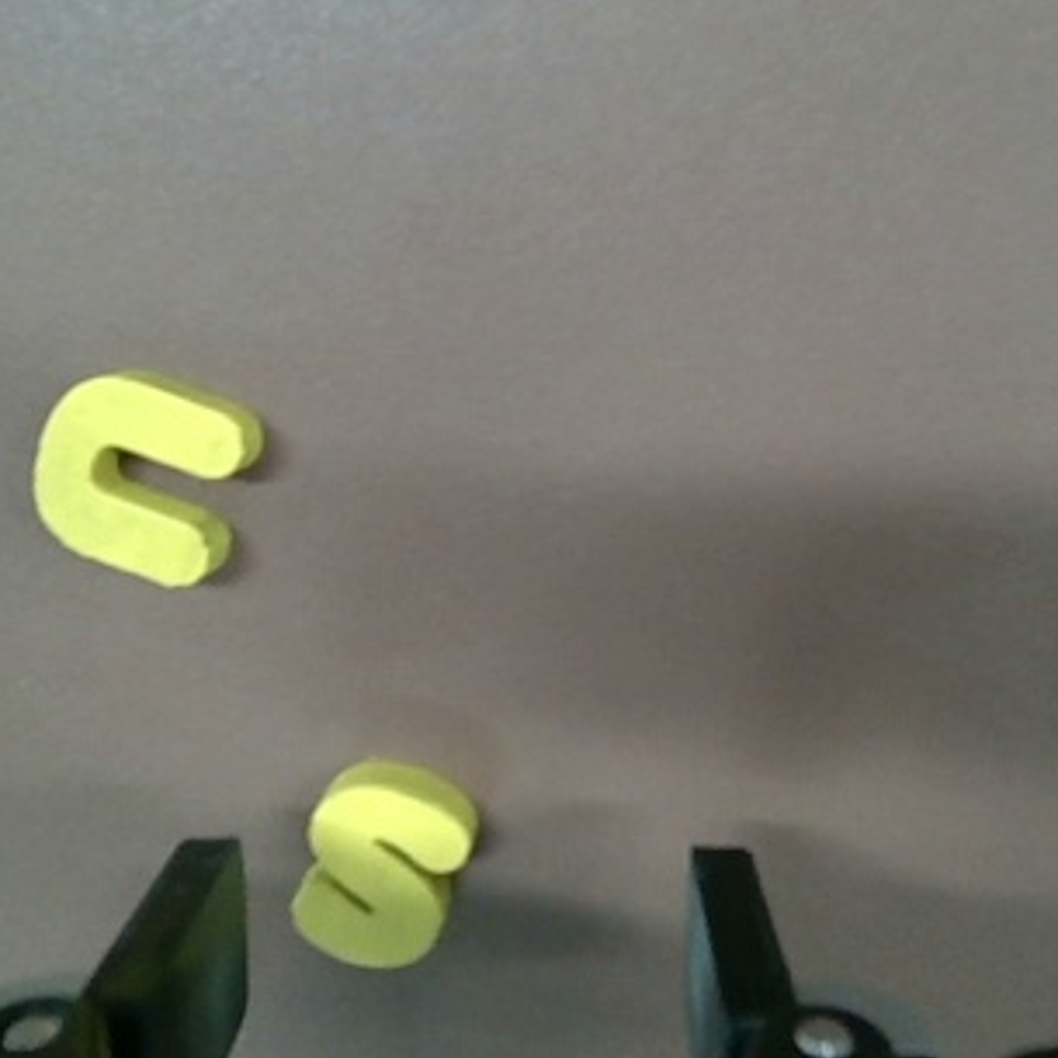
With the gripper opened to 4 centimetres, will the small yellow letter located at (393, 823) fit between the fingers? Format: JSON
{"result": true}
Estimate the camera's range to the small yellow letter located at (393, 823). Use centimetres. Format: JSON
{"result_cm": 16.7}
